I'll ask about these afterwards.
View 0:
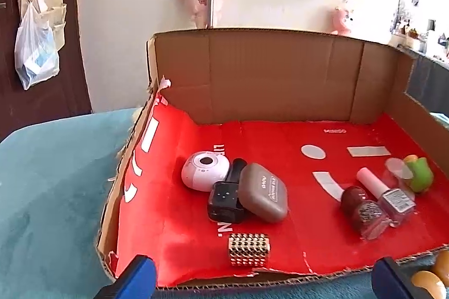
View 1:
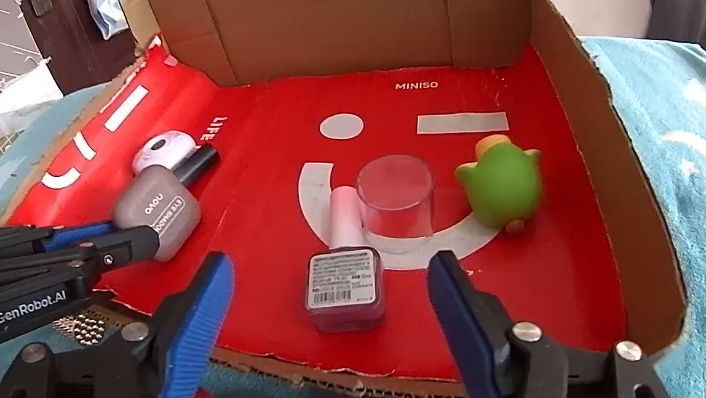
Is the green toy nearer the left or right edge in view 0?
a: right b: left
a: right
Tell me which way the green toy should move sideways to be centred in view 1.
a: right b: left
b: left
